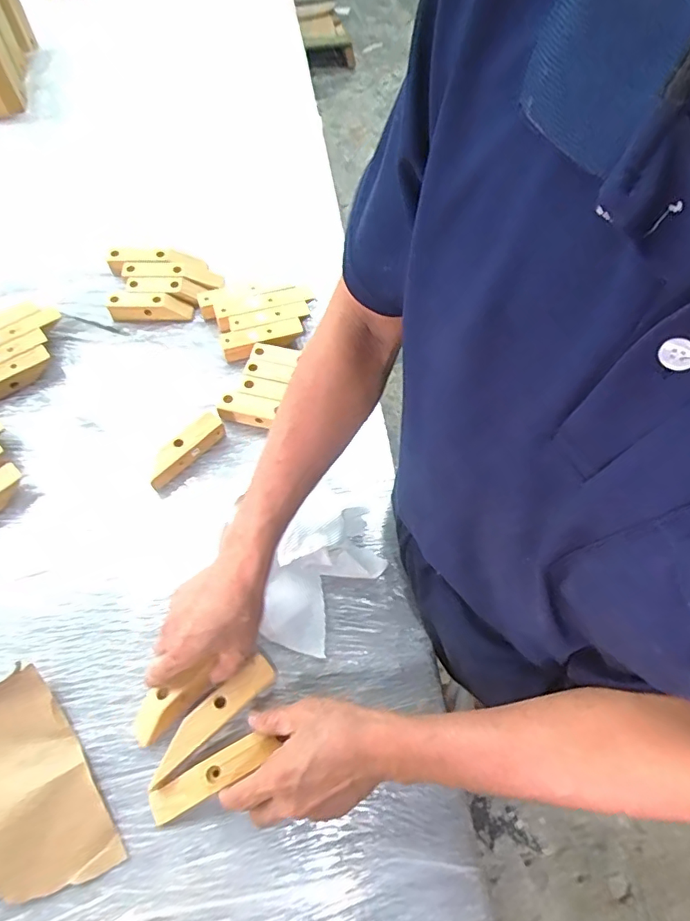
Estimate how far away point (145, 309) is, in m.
0.623
